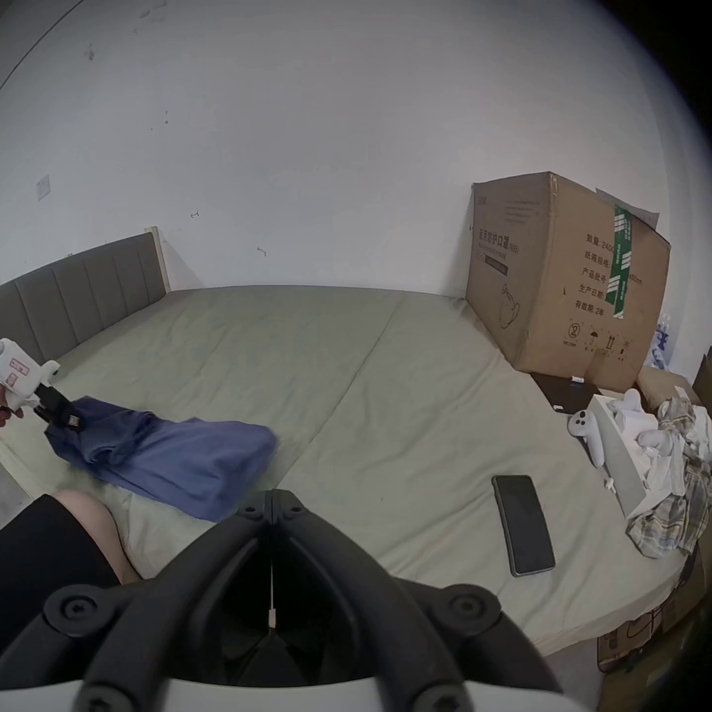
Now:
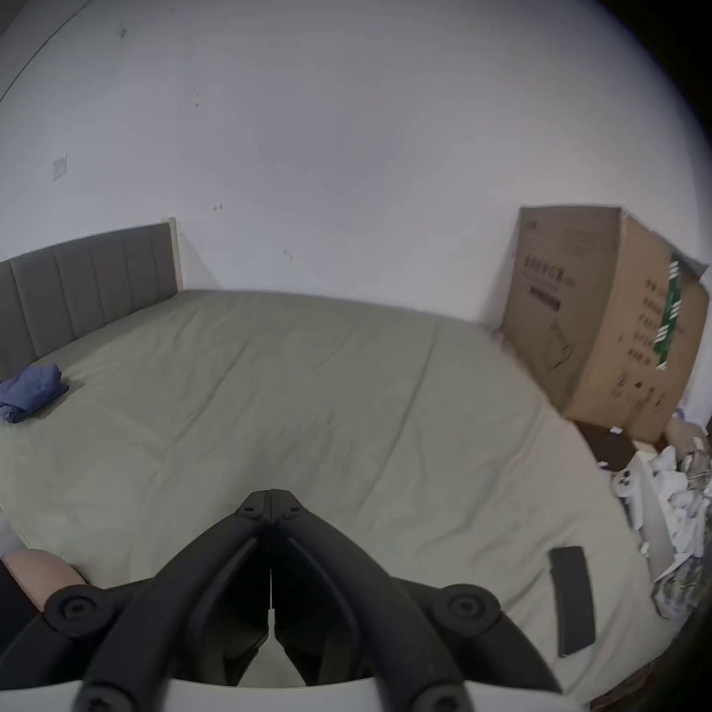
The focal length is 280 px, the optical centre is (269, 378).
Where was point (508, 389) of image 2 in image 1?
[460, 348]
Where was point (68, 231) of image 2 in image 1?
[57, 247]
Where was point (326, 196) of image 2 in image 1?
[289, 194]
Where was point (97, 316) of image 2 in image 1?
[95, 323]
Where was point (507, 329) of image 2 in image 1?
[470, 297]
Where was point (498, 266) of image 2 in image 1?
[456, 240]
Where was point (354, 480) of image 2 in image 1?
[307, 424]
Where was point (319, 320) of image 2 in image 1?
[290, 306]
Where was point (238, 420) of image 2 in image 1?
[218, 389]
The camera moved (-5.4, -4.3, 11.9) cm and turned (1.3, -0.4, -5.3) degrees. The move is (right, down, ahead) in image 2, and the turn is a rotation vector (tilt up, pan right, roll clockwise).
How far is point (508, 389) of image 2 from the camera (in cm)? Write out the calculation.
In image 1: (460, 348)
Lens distortion: too large to triangulate
Depth by eye ~ 51.0 cm
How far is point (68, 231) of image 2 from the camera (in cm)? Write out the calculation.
In image 1: (57, 247)
Lens distortion: too large to triangulate
Depth by eye ~ 150.7 cm
